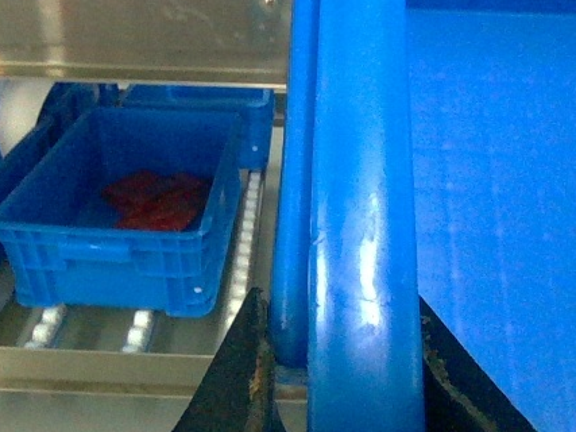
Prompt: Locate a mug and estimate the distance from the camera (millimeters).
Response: not in this picture

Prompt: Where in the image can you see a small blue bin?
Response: (118, 213)

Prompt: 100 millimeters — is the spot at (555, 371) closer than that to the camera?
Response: no

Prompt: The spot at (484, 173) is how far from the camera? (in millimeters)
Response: about 254 millimeters

